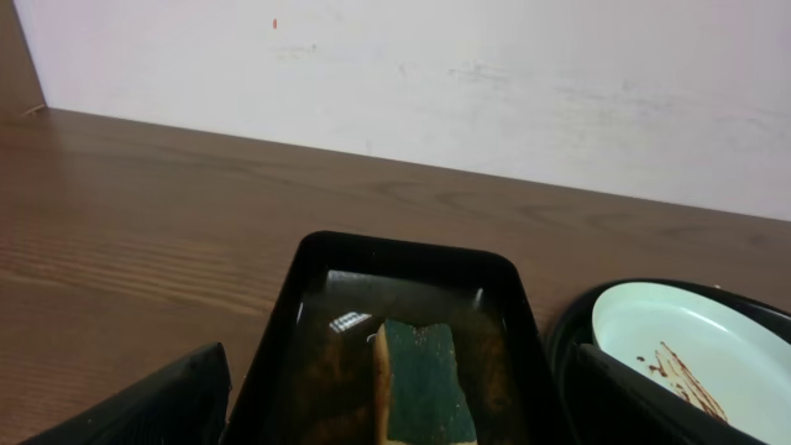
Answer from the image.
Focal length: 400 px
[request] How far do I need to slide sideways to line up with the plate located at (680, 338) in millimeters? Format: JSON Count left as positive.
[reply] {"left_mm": -247}
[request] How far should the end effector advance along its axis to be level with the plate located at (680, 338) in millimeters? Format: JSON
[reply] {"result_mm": 199}
